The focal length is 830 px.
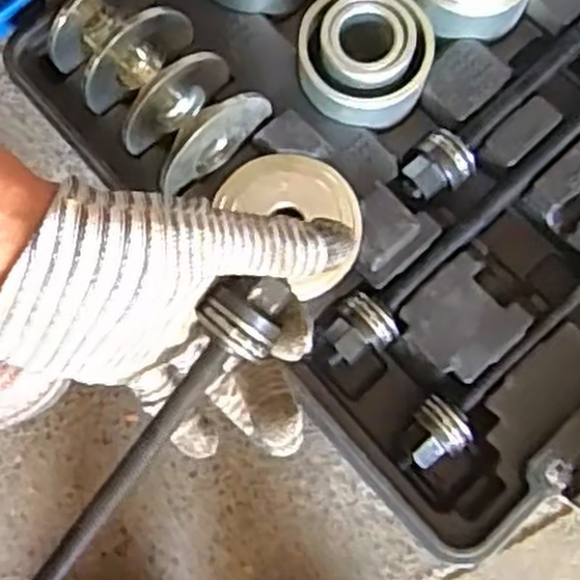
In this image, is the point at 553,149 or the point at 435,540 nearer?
the point at 435,540

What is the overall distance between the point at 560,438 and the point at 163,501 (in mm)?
221

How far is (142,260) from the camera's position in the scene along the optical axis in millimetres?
296

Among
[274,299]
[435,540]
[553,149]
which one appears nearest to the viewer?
[274,299]

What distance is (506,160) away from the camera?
48.2cm

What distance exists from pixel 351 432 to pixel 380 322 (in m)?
0.061

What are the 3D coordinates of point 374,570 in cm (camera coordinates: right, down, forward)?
(4.7, 15.4, 47.2)

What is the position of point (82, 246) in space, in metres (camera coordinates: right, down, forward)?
(-0.073, -0.015, 0.291)

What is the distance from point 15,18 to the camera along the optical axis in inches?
19.76

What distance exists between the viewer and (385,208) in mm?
470

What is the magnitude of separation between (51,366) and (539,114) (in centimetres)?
31.7

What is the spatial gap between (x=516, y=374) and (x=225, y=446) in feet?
0.554

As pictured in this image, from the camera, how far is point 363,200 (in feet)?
1.557

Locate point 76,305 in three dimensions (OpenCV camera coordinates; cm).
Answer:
(-7.7, 0.5, 30.0)

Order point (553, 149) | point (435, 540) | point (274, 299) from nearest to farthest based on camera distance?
1. point (274, 299)
2. point (435, 540)
3. point (553, 149)

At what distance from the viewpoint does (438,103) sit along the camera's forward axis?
0.494 meters

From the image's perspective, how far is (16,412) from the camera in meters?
0.469

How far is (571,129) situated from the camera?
1.569 ft

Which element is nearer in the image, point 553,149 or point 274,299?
point 274,299

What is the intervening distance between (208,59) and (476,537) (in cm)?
29.2

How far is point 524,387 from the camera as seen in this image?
1.484 ft

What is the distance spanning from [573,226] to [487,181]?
0.184 feet
